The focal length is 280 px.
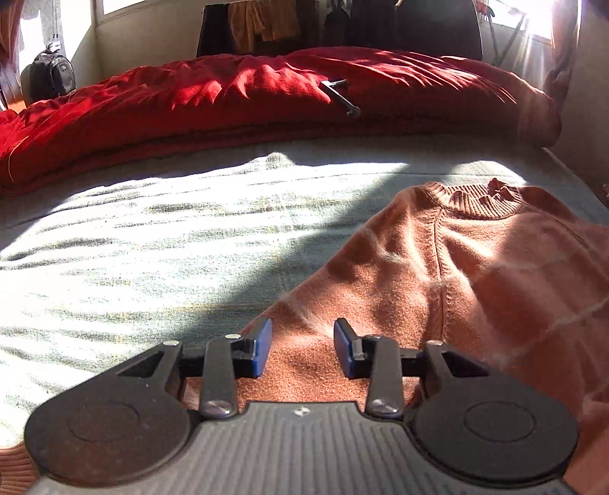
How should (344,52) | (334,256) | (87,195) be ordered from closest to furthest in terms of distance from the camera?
(334,256), (87,195), (344,52)

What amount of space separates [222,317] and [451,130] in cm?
61.8

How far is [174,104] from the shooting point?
1.425 feet

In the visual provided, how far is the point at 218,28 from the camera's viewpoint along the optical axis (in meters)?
1.069

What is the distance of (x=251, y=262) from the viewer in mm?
280

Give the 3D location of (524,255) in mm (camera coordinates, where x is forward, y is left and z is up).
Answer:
(267, -273, 2)

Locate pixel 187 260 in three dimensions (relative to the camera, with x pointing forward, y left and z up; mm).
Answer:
(280, 120, -4)

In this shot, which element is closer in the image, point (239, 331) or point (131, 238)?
point (239, 331)

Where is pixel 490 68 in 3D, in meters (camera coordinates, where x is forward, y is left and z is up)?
(0.631, -0.634, 0.630)

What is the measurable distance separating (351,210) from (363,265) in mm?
99

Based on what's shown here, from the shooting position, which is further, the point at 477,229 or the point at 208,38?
the point at 208,38

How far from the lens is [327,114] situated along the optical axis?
484mm

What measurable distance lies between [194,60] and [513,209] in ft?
2.739

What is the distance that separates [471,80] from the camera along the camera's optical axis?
1.666ft

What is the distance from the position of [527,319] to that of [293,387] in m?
0.220

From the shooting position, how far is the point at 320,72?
56.8cm

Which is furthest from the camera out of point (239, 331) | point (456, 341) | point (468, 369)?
point (239, 331)

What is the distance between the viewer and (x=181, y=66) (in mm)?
570

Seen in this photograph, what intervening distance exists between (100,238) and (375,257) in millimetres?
339

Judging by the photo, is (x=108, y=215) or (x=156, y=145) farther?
(x=156, y=145)

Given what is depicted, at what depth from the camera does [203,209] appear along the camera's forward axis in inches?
13.45

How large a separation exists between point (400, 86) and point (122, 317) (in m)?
0.602

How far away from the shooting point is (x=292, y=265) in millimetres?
277
